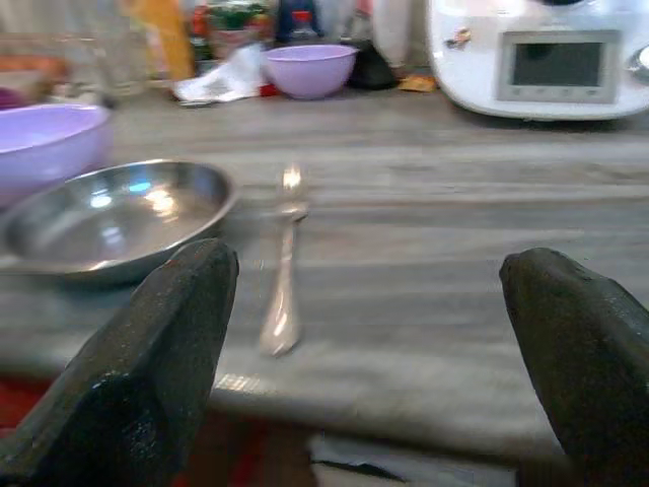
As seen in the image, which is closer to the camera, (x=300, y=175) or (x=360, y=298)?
(x=360, y=298)

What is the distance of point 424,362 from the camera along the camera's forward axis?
0.196 m

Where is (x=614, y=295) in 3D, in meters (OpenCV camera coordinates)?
(0.051, 0.010, 0.072)

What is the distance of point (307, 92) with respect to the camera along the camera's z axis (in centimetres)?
60.9

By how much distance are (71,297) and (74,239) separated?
0.196 feet

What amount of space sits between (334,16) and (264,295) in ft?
2.001

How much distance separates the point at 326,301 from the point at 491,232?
13.4cm

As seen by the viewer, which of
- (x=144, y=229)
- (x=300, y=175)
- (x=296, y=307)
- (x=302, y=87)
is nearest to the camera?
(x=296, y=307)

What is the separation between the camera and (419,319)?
0.726 feet

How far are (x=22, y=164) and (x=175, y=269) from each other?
0.967 ft

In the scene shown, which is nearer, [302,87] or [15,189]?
[15,189]

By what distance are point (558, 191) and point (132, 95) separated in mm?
670

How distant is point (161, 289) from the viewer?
0.237ft

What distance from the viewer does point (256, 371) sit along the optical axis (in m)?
0.199

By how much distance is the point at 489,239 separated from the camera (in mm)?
282

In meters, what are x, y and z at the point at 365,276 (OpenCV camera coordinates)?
(0.025, 0.024, 0.255)

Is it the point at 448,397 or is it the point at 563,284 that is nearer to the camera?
the point at 563,284

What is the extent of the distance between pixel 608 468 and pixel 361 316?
6.41 inches

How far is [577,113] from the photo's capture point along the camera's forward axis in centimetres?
43.8

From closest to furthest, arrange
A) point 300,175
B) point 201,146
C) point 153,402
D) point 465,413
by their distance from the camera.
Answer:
point 153,402 < point 465,413 < point 300,175 < point 201,146

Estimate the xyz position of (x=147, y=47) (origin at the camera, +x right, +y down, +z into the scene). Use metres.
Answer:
(-0.315, -0.339, 0.731)

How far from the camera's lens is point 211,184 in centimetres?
32.2

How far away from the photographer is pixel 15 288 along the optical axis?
0.854 ft
